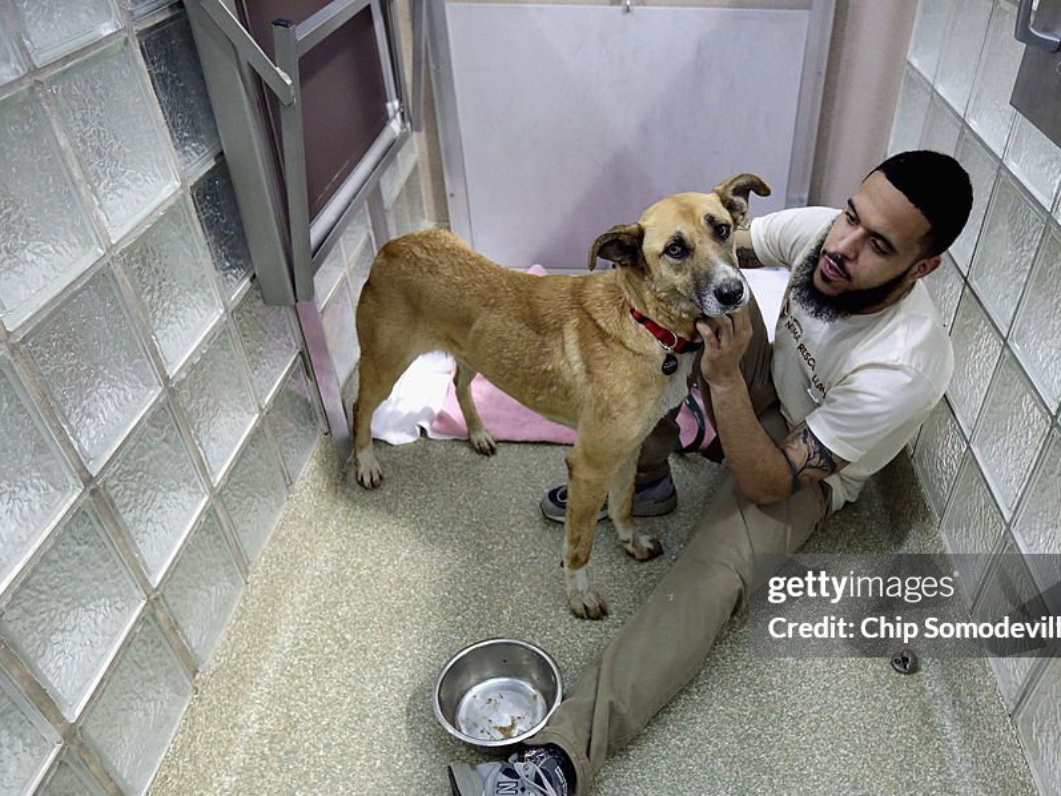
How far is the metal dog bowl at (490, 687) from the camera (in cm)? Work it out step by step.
Opposite edges: (433, 693), (562, 693)
Real span ≈ 25.2 cm
Span in pixels = 562 − 433 = 129 px
Focal length ≈ 790 px
Depth = focal length × real span / span in pixels = 790 × 25.2 / 129 = 154.3 cm
